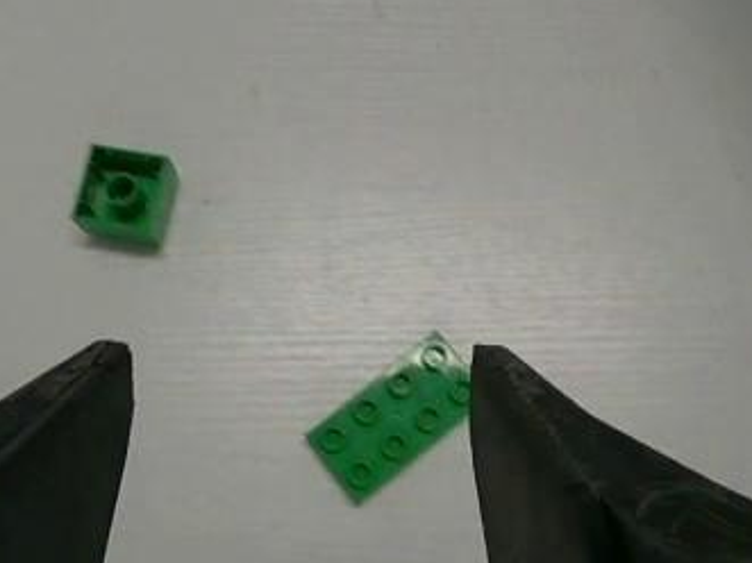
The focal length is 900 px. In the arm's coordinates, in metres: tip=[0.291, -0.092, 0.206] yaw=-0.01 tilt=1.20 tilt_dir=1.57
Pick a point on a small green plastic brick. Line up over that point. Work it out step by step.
Small green plastic brick: pixel (373, 437)
Going straight down, the gripper lands at: (320, 468)
Error right in the image ≈ 0.020 m
Error up in the image ≈ 0.011 m
Image right, in the arm's axes = (cos(yaw), sin(yaw)) = (cos(-0.01), sin(-0.01)) = (1.000, -0.010)
Image up, in the arm's axes = (-sin(yaw), cos(yaw)) = (0.010, 1.000)
Move = error right × image right + error up × image up = 0.020 × (1.000, -0.010) + 0.011 × (0.010, 1.000) = (0.020, 0.011) m
Target = tip + move = (0.291, -0.092) + (0.020, 0.011) = (0.311, -0.081) m
Length of the move = √(0.020² + 0.011²) = 0.023 m
Lined up already (within 0.02 m)? 0.023 ≥ 0.02, so no
